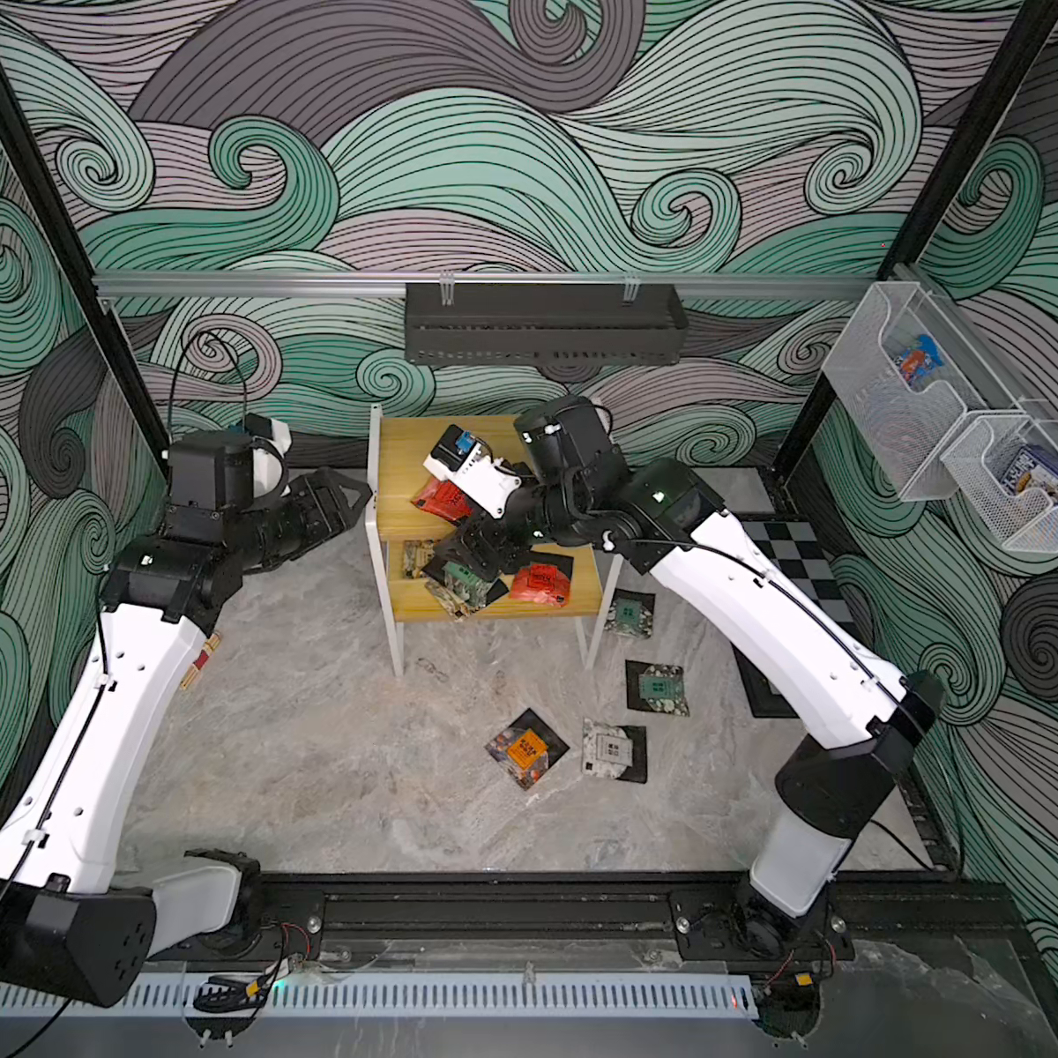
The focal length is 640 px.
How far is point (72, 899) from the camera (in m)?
0.376
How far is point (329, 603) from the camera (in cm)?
105.1
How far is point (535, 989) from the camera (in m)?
0.712
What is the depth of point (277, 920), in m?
0.748
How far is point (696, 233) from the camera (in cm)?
93.2
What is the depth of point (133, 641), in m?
0.451
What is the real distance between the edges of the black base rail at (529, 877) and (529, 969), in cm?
9.3
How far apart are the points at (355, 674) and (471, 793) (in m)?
0.241
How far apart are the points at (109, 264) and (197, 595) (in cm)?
73.5
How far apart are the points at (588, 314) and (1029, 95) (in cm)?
55.1
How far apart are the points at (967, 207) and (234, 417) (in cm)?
114.8
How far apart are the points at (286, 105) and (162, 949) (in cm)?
92.2
